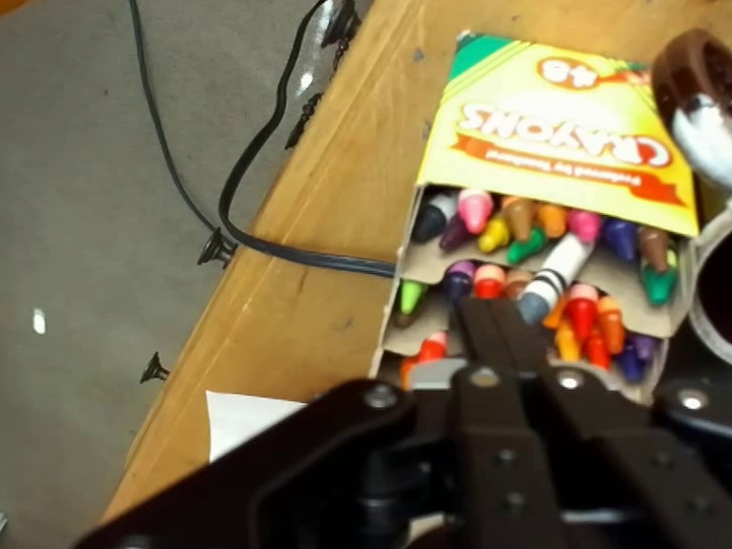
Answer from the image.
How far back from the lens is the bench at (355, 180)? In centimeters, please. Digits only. 31.5
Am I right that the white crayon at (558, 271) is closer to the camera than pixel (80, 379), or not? Yes.
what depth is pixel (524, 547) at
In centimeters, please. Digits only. 8.1
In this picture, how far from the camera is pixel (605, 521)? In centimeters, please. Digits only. 9.7
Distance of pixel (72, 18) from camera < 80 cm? No.
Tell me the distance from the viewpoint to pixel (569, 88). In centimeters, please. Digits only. 23.3
